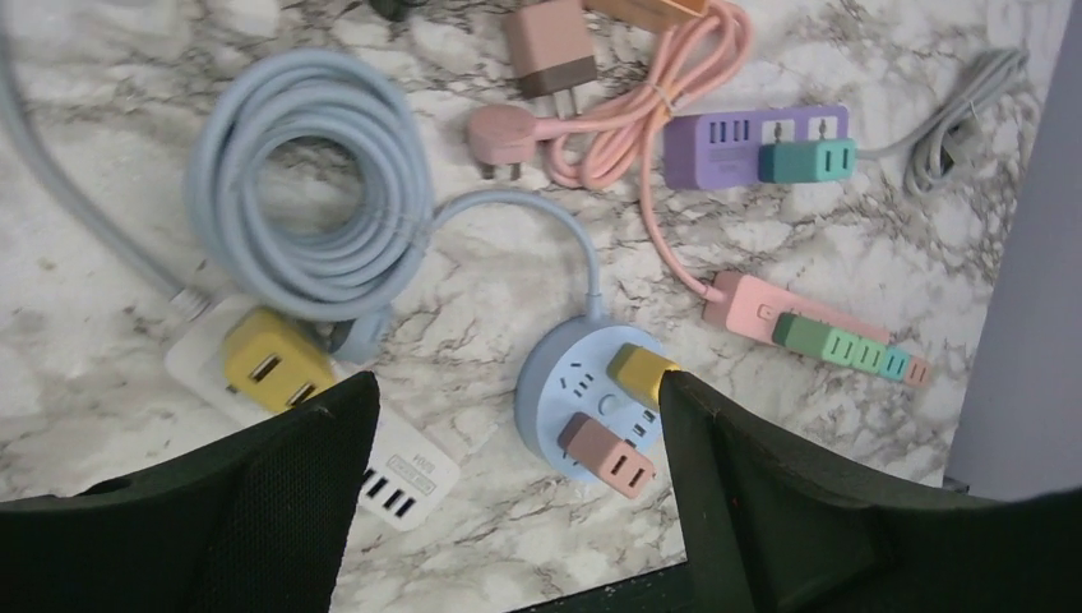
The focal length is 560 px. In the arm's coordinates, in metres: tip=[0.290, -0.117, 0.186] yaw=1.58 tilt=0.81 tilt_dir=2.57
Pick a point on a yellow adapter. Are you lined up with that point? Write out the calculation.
Yellow adapter: at (268, 364)
Spot straight below the gripper: (386, 298)
Error right in the picture: about -0.055 m
Error up in the picture: about -0.014 m
Picture right, in the arm's axes = (cos(yaw), sin(yaw)) = (cos(1.58), sin(1.58)) = (-0.009, 1.000)
Picture up, in the arm's axes = (-sin(yaw), cos(yaw)) = (-1.000, -0.009)
Move = error right * picture right + error up * picture up = -0.055 * (-0.009, 1.000) + (-0.014) * (-1.000, -0.009) = (0.014, -0.055) m
New position = tip + move = (0.290, -0.117) + (0.014, -0.055) = (0.304, -0.172) m
Distance to move = sqrt(0.014^2 + (-0.055)^2) = 0.057 m
Lined up (within 0.02 m)? 0.057 >= 0.02, so no
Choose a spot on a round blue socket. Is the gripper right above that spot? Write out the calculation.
Round blue socket: at (581, 383)
Spot straight below the gripper: (386, 298)
Error right in the picture: about 0.120 m
Error up in the picture: about -0.069 m
Picture right, in the arm's axes = (cos(yaw), sin(yaw)) = (cos(1.58), sin(1.58)) = (-0.009, 1.000)
Picture up, in the arm's axes = (-sin(yaw), cos(yaw)) = (-1.000, -0.009)
Move = error right * picture right + error up * picture up = 0.120 * (-0.009, 1.000) + (-0.069) * (-1.000, -0.009) = (0.068, 0.121) m
New position = tip + move = (0.290, -0.117) + (0.068, 0.121) = (0.358, 0.004) m
Distance to move = sqrt(0.068^2 + 0.121^2) = 0.139 m
Lined up (within 0.02 m)? 0.139 >= 0.02, so no
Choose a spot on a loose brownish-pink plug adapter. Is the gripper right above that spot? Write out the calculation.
Loose brownish-pink plug adapter: at (551, 51)
Spot straight below the gripper: (386, 298)
Error right in the picture: about 0.097 m
Error up in the picture: about 0.121 m
Picture right, in the arm's axes = (cos(yaw), sin(yaw)) = (cos(1.58), sin(1.58)) = (-0.009, 1.000)
Picture up, in the arm's axes = (-sin(yaw), cos(yaw)) = (-1.000, -0.009)
Move = error right * picture right + error up * picture up = 0.097 * (-0.009, 1.000) + 0.121 * (-1.000, -0.009) = (-0.122, 0.096) m
New position = tip + move = (0.290, -0.117) + (-0.122, 0.096) = (0.168, -0.021) m
Distance to move = sqrt((-0.122)^2 + 0.096^2) = 0.155 m
Lined up (within 0.02 m)? 0.155 >= 0.02, so no
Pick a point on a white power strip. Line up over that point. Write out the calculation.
White power strip: at (398, 466)
Spot straight below the gripper: (386, 298)
Error right in the picture: about 0.003 m
Error up in the picture: about -0.095 m
Picture right, in the arm's axes = (cos(yaw), sin(yaw)) = (cos(1.58), sin(1.58)) = (-0.009, 1.000)
Picture up, in the arm's axes = (-sin(yaw), cos(yaw)) = (-1.000, -0.009)
Move = error right * picture right + error up * picture up = 0.003 * (-0.009, 1.000) + (-0.095) * (-1.000, -0.009) = (0.095, 0.004) m
New position = tip + move = (0.290, -0.117) + (0.095, 0.004) = (0.385, -0.113) m
Distance to move = sqrt(0.095^2 + 0.004^2) = 0.095 m
Lined up before the move (within 0.02 m)? 0.095 >= 0.02, so no
